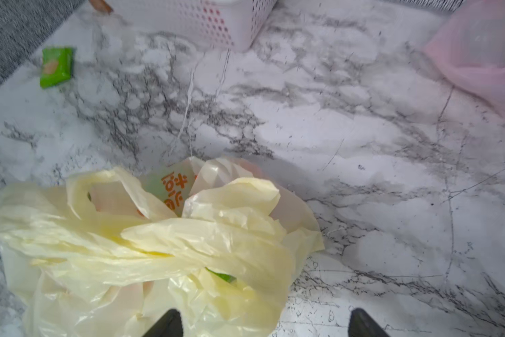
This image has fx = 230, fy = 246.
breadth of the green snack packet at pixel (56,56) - 5 centimeters.
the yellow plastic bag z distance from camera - 14 centimeters.
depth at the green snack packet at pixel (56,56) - 43 centimeters.
